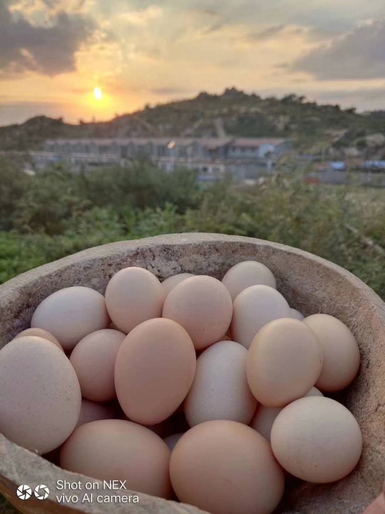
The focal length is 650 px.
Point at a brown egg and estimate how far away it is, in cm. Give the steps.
Location: (120, 455)
Opposite edges: (67, 440), (168, 469)
Span in pixels = √((168 − 67)² + (469 − 440)²) = 105 px
Real span ≈ 5.6 cm
Distance = focal length × real span ÷ span in pixels = 650 × 5.6 ÷ 105 = 34.7 cm
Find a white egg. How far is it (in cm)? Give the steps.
Location: (220, 386)
Opposite edges: (213, 419), (230, 340)
Span in pixels = √((230 − 213)² + (419 − 340)²) = 81 px
Real span ≈ 4.5 cm
Distance = focal length × real span ÷ span in pixels = 650 × 4.5 ÷ 81 = 36.1 cm
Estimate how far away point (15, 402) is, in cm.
34.6
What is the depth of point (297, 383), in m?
0.357
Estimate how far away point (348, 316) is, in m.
0.389
